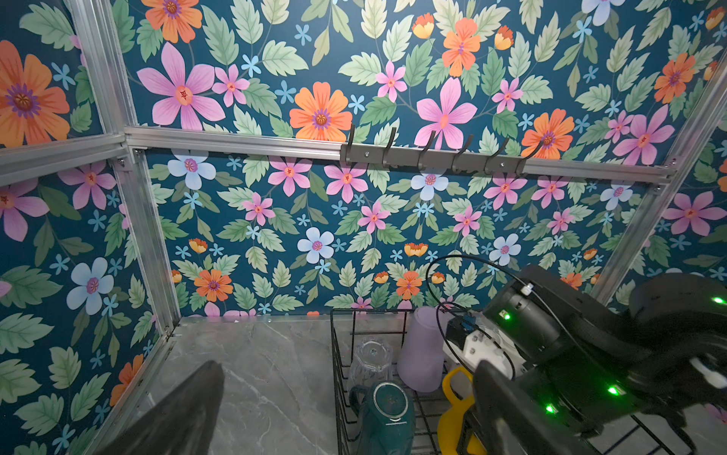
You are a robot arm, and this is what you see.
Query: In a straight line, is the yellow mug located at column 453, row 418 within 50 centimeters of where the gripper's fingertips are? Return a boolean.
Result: true
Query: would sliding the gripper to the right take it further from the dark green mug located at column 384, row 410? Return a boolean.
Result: false
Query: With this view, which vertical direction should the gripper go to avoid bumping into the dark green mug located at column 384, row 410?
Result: up
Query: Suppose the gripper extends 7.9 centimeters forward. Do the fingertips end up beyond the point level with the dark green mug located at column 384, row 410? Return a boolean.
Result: false
